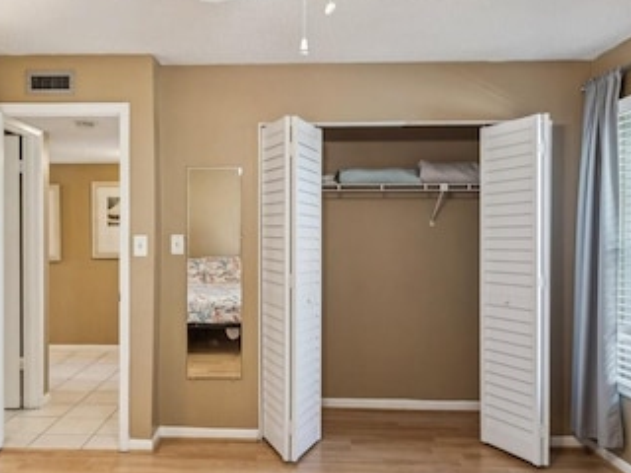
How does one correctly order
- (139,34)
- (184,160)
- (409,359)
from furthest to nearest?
(409,359)
(184,160)
(139,34)

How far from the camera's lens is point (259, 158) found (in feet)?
13.1

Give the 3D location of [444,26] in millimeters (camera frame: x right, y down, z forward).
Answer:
(652, -1082, 3395)

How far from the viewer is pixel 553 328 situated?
13.6ft

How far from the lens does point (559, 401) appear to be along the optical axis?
165 inches

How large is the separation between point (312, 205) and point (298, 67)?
3.00ft

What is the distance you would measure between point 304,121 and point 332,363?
6.24 ft

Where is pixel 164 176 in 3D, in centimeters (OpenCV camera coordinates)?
(-97, -38, 401)

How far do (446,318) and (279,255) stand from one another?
1660 mm

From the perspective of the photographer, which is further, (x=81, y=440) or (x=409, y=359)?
(x=409, y=359)

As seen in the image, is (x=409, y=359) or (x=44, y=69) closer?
(x=44, y=69)

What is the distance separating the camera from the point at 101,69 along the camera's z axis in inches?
149

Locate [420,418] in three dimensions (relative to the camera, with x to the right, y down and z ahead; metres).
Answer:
(0.73, 1.29, 4.56)

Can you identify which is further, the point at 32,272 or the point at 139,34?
the point at 32,272

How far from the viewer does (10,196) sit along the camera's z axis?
4576mm

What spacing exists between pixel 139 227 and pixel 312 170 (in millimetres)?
1095

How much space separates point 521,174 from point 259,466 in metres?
2.22

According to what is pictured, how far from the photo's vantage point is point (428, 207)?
15.8ft

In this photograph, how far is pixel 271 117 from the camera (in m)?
4.04

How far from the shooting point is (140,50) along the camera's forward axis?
3.66 m

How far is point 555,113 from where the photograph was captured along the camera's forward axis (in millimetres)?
4159

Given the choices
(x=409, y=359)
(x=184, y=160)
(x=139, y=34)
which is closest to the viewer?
(x=139, y=34)

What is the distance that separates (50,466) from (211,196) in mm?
1847
